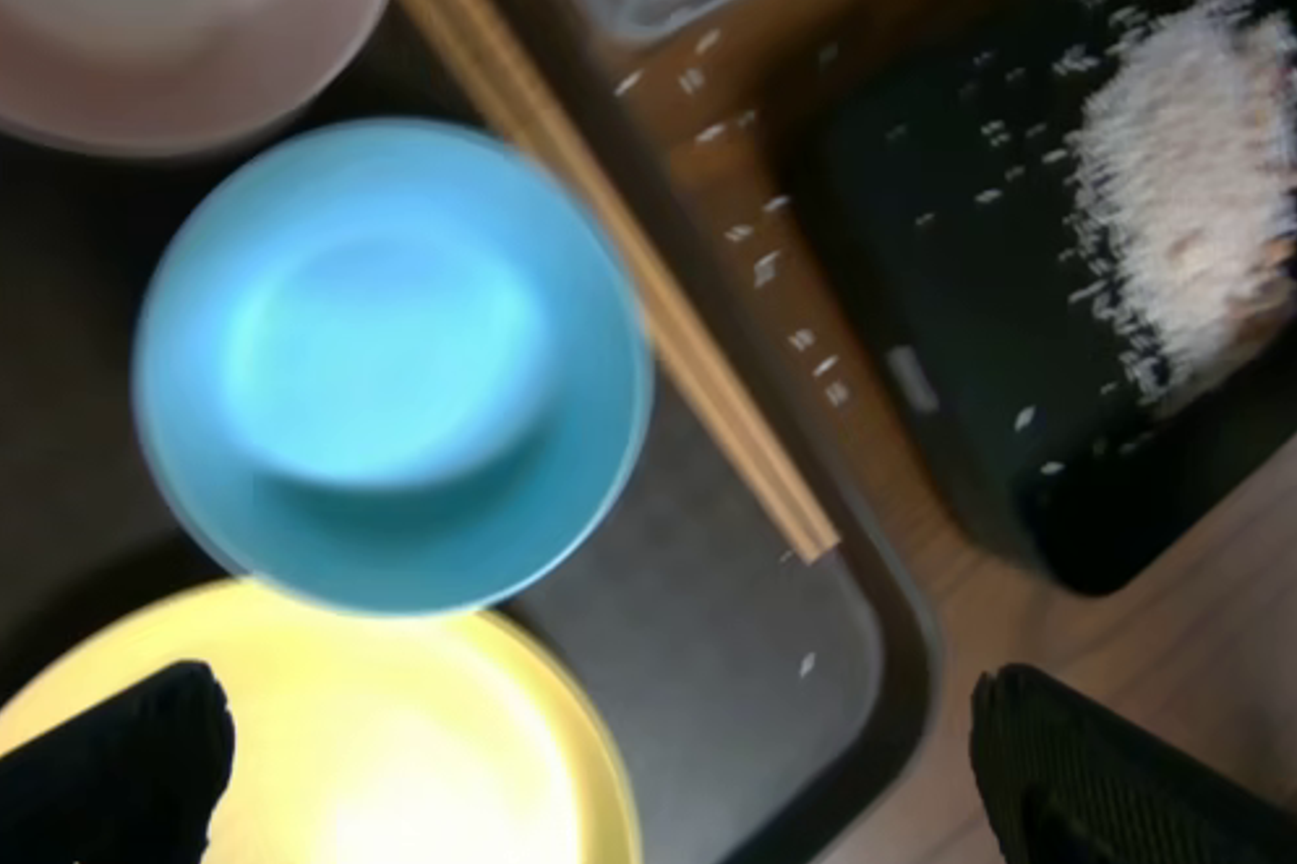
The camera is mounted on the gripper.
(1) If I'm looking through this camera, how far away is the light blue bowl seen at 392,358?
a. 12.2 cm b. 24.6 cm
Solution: b. 24.6 cm
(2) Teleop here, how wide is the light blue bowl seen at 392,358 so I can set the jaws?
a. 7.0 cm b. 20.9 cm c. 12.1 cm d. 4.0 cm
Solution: c. 12.1 cm
